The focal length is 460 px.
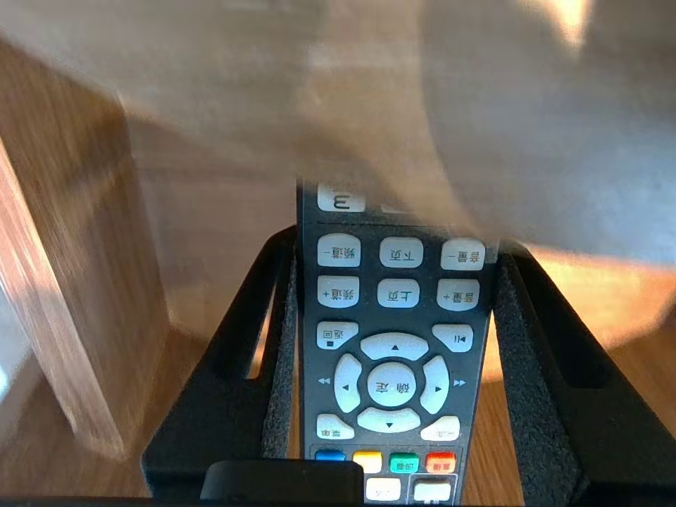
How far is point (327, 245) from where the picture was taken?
116 mm

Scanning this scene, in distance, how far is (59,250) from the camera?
11.3 centimetres

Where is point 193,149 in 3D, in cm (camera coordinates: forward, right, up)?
(16.6, -5.1, 3.7)

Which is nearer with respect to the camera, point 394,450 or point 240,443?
point 240,443

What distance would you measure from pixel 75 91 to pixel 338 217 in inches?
2.96

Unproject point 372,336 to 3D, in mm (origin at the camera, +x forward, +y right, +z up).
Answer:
(122, 9, -22)

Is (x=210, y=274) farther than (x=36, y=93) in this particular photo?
Yes

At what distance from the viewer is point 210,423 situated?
7.6 centimetres

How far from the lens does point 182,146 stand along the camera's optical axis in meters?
0.163

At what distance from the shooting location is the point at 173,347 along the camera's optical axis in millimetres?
203

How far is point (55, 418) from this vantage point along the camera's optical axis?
0.146m

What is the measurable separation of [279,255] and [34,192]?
5.5 cm

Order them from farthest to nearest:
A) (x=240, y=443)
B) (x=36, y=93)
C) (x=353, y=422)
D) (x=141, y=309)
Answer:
(x=141, y=309), (x=353, y=422), (x=36, y=93), (x=240, y=443)

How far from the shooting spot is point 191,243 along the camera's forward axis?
187 millimetres

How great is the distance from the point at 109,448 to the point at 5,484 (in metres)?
0.030

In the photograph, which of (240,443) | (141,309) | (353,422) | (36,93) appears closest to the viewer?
(240,443)

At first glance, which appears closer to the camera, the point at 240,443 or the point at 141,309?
the point at 240,443

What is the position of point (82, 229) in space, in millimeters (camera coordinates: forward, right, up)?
(125, -68, 7)

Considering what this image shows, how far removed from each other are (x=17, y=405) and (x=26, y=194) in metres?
0.080

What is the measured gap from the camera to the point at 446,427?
12.9cm

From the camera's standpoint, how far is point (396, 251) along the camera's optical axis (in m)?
0.116

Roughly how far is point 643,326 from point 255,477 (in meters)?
0.236
